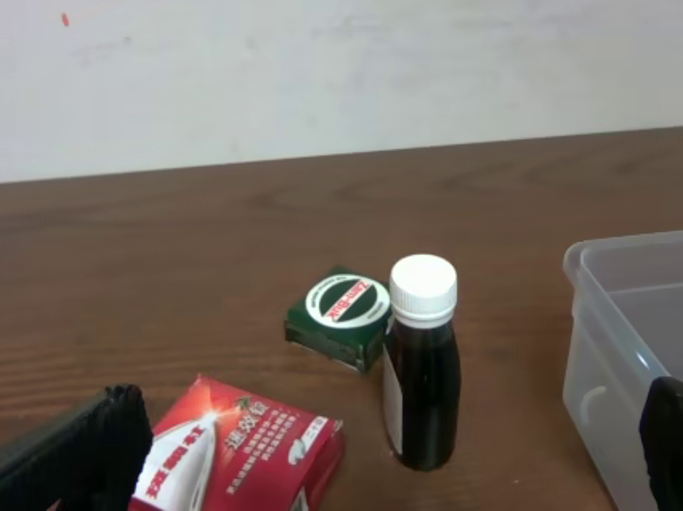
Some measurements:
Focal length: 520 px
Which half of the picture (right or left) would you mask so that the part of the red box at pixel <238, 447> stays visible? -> Right.
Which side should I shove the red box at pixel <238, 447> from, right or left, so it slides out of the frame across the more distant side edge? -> Left.
